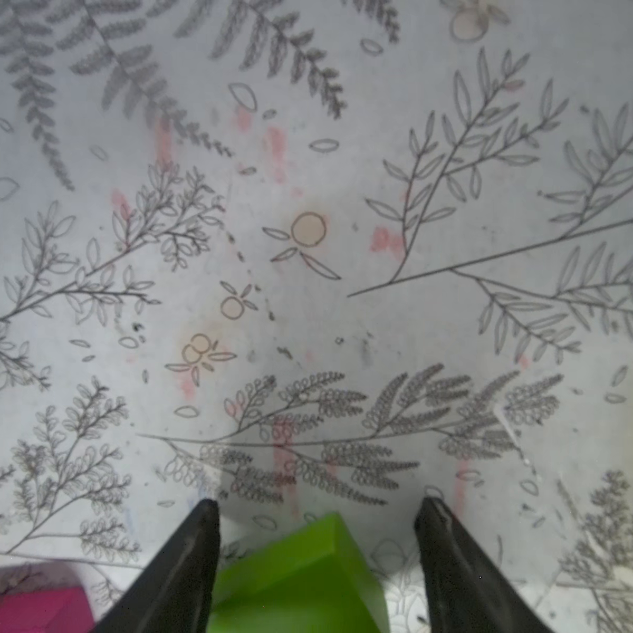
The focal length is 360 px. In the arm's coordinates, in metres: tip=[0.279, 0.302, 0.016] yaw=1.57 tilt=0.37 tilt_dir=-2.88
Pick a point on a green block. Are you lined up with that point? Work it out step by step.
Green block: pixel (300, 575)
Spot straight below the gripper: (321, 518)
Gap right in the image: about -0.004 m
Gap up in the image: about -0.007 m
Image right, in the arm's axes = (cos(yaw), sin(yaw)) = (cos(1.57), sin(1.57)) = (0.001, 1.000)
Image up, in the arm's axes = (-sin(yaw), cos(yaw)) = (-1.000, 0.001)
Move = gap right * image right + gap up * image up = -0.004 * (0.001, 1.000) + (-0.007) * (-1.000, 0.001) = (0.007, -0.004) m
Target = tip + move = (0.279, 0.302) + (0.007, -0.004) = (0.286, 0.298) m
Distance to move = sqrt(0.007^2 + (-0.004)^2) = 0.008 m
Lined up (within 0.02 m)? 0.008 < 0.02, so yes
